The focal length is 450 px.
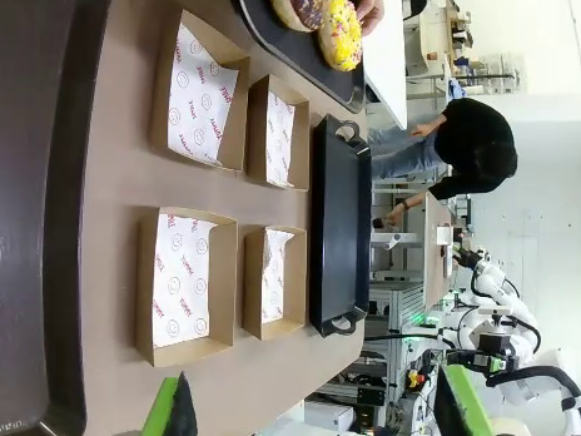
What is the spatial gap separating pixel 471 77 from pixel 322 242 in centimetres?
425.0

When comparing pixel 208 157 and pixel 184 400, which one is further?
pixel 208 157

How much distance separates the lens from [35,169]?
0.984ft

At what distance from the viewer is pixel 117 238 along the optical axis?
0.381 metres

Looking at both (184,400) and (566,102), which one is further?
(566,102)

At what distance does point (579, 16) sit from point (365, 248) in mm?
4584

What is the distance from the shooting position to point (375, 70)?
1248 millimetres

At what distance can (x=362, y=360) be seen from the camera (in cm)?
228.0

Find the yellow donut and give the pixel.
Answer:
[341,29]

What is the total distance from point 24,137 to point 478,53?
493.0 centimetres

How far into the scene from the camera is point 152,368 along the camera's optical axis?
0.411 metres

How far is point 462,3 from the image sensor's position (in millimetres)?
4447

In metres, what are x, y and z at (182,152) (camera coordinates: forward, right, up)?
(0.453, -0.111, 0.067)

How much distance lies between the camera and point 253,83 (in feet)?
1.950

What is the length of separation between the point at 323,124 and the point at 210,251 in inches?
14.26

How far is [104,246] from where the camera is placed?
36.7cm

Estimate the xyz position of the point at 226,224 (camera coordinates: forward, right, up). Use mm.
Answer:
(504, -72, -8)

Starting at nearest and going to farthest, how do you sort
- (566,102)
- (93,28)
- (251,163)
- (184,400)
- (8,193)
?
1. (184,400)
2. (8,193)
3. (93,28)
4. (251,163)
5. (566,102)
